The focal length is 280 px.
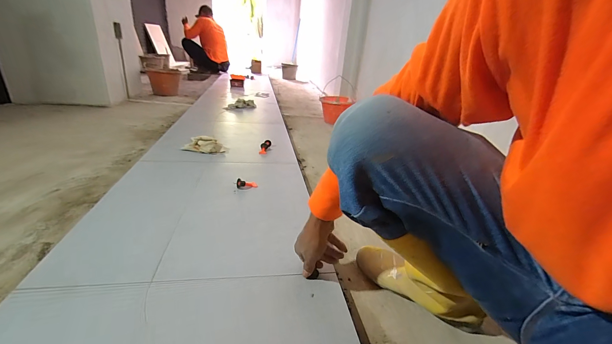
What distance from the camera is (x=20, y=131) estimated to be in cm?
121.1

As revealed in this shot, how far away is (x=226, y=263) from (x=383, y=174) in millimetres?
431

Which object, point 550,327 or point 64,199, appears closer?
point 550,327

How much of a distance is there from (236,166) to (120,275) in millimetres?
569

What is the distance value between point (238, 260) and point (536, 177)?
0.544 meters

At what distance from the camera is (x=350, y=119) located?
31.9 cm

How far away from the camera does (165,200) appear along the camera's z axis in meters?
0.785

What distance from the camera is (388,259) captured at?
611mm

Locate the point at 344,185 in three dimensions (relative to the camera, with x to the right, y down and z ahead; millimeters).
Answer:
(45, 16, 330)

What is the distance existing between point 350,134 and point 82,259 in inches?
23.46

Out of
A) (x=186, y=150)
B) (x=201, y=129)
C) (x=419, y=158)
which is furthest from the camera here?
(x=201, y=129)

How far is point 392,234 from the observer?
0.379 meters

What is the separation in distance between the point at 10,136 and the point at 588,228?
1726 mm

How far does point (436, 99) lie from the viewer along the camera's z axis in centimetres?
32.2

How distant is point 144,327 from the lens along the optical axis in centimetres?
45.9

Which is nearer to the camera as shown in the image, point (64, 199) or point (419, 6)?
point (64, 199)

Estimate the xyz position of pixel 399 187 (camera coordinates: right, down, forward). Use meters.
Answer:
(0.104, 0.017, 0.312)

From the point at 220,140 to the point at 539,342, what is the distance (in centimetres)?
120.4

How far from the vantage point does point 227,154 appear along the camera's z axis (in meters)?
1.167

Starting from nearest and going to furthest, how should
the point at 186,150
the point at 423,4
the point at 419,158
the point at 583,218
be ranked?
the point at 583,218 < the point at 419,158 < the point at 186,150 < the point at 423,4

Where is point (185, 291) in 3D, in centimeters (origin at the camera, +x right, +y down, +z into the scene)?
(-22.7, 22.5, 52.6)

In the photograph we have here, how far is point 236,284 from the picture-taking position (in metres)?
0.555

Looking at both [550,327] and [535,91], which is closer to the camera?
[535,91]
